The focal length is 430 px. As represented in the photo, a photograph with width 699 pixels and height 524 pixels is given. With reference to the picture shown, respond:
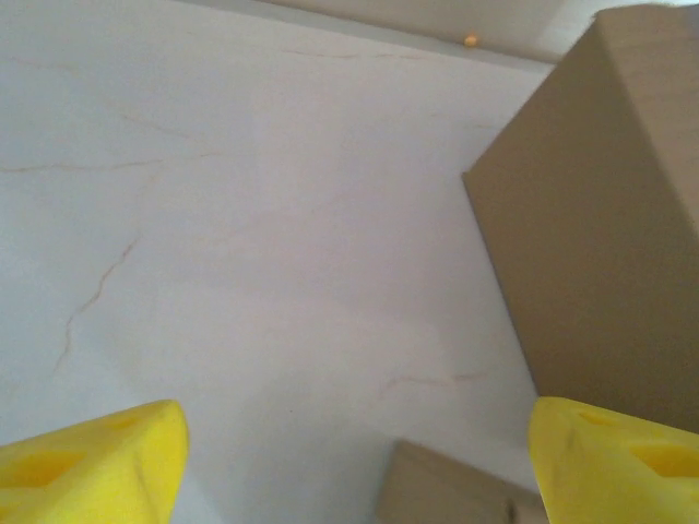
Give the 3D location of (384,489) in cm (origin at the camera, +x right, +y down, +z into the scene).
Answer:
(2.2, 14.5, 27.2)

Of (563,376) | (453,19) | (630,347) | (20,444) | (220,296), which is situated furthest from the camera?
(453,19)

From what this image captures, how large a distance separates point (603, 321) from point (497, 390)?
106 millimetres

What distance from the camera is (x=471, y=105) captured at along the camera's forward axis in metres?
0.376

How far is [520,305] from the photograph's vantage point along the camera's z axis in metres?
0.299

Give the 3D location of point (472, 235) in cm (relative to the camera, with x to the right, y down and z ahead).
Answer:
(9.7, -2.1, 34.0)

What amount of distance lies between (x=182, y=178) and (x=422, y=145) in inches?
7.56

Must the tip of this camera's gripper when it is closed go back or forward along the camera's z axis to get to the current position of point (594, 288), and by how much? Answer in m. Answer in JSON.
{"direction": "forward", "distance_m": 0.136}

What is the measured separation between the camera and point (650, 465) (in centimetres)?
7.0

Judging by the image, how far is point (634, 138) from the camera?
0.187m

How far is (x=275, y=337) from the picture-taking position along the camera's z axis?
11.75 inches

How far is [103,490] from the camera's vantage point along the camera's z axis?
65 millimetres

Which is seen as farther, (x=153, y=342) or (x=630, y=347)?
(x=153, y=342)

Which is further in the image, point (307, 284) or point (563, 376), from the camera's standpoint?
point (307, 284)

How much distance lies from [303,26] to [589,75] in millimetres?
265

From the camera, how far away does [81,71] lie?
1.102 feet

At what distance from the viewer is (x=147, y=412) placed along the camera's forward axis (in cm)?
8.4

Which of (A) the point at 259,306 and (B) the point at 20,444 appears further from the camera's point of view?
(A) the point at 259,306

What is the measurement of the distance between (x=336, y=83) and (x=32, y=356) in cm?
30.1

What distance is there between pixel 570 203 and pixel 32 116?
0.378 meters

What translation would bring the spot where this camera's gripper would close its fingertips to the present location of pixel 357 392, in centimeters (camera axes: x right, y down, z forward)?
(0.4, 5.5, 20.2)

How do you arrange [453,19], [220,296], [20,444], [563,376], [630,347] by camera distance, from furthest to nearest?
[453,19]
[220,296]
[563,376]
[630,347]
[20,444]

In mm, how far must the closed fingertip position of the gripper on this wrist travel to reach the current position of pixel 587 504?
45

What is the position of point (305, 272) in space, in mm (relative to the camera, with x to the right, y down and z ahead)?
(-33, 8, 314)

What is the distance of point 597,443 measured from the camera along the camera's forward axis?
70 millimetres

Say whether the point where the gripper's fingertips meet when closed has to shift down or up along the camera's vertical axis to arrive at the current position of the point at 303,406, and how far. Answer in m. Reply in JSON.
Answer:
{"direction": "down", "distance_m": 0.063}

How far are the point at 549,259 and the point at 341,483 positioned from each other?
7.66 inches
